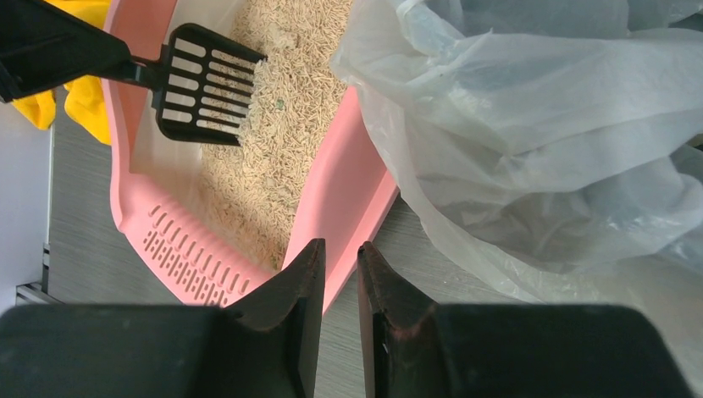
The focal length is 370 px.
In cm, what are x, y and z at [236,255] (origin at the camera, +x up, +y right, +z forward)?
(-5.3, -10.8, 34.3)

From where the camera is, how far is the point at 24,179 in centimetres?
63.7

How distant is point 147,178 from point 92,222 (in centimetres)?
26.5

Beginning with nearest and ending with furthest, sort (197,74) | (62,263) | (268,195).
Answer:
(197,74), (268,195), (62,263)

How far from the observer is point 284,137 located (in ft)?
1.239

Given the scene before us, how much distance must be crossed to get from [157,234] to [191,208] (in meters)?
0.083

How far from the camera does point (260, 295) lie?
0.288 feet

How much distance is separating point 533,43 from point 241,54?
1.097 feet

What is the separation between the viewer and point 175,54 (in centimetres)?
30.6

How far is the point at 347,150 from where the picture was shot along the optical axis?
8.60 inches

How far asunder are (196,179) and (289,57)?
0.640 feet

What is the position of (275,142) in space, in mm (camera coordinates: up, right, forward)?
(59, -79, 383)

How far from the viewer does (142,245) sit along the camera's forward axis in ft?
1.220

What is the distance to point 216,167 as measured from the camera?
43.1 centimetres

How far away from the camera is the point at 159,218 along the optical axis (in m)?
0.368

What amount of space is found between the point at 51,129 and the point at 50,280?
261mm

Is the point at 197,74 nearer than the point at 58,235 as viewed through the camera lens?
Yes

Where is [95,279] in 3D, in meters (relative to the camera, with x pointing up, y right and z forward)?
(-0.126, -0.404, 0.565)

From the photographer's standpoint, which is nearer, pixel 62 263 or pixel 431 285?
pixel 431 285

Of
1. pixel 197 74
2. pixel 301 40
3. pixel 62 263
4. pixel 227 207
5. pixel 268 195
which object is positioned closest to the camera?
pixel 197 74

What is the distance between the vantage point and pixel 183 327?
3.3cm

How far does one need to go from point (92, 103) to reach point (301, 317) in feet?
1.275
